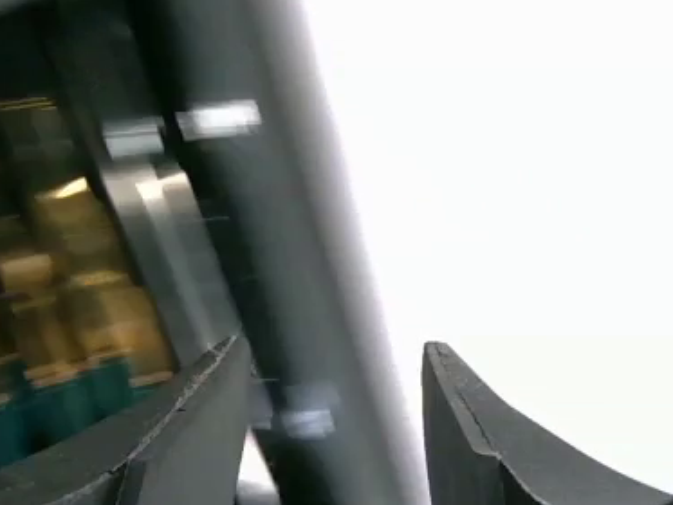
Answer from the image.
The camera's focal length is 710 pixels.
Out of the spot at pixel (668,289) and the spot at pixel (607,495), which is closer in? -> Should be the spot at pixel (607,495).
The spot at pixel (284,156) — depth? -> It's 250 mm away.
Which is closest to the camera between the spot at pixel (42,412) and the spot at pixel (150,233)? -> the spot at pixel (150,233)
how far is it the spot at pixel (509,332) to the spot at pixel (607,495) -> About 182 mm, straight-line.
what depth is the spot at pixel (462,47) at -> I'd say 225 mm.
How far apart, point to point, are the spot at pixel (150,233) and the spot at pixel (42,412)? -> Looks like 117 mm.
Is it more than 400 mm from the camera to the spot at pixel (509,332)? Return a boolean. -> false
